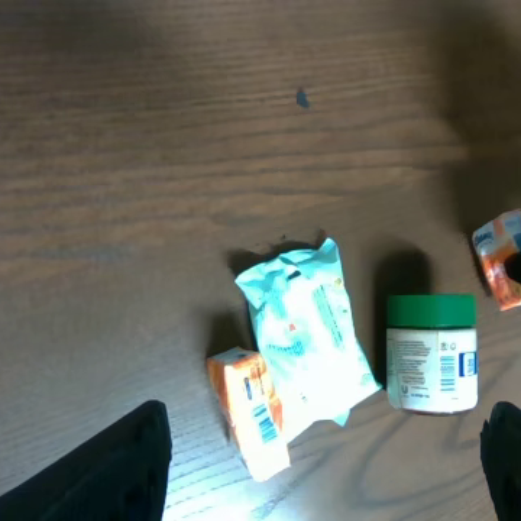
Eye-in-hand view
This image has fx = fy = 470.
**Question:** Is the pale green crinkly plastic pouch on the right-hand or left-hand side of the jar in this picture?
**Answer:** Left.

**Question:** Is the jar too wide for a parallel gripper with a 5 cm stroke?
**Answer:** Yes.

